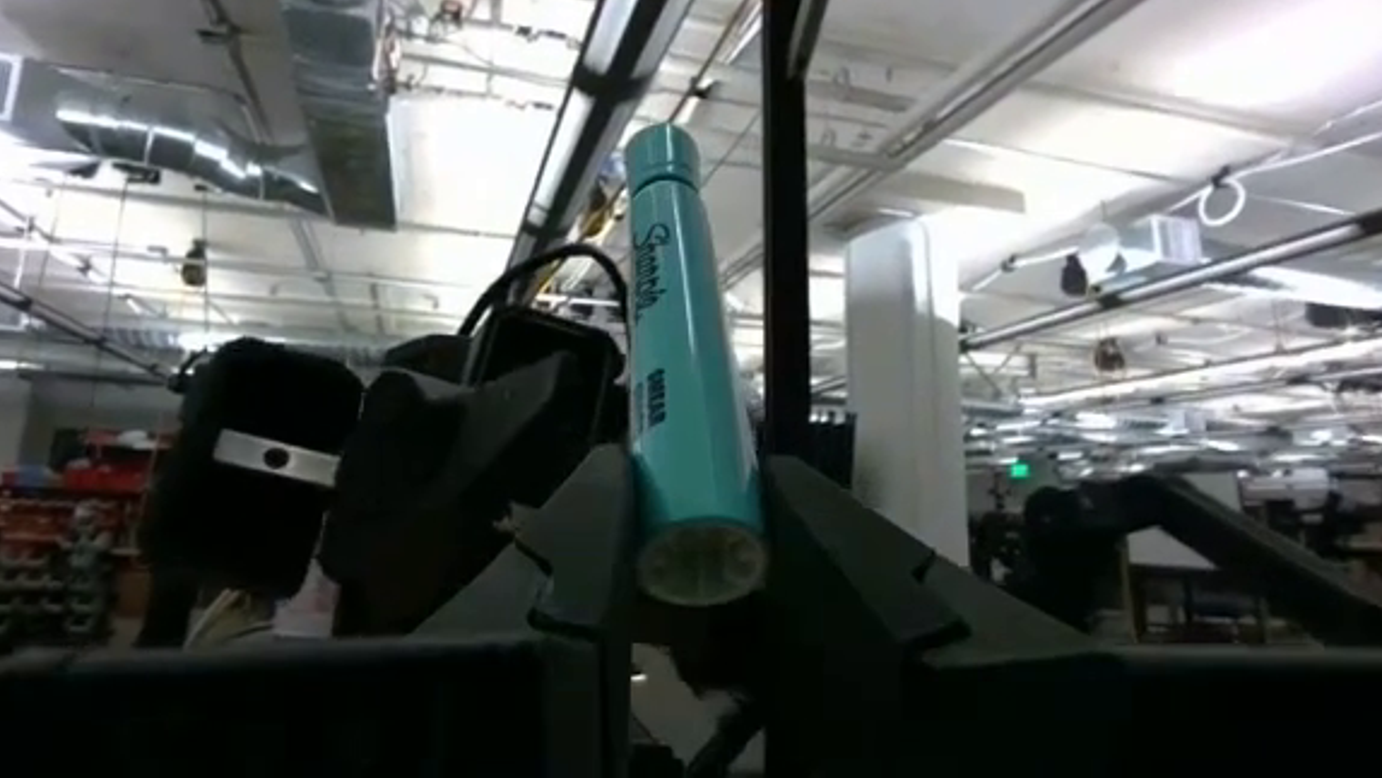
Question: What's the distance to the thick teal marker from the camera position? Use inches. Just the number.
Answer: 3.8

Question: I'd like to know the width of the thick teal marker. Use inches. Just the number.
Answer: 0.6

